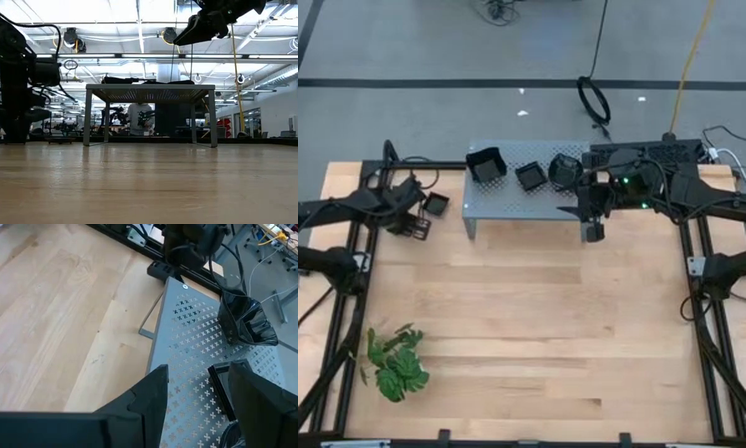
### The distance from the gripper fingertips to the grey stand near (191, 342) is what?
0.161 m

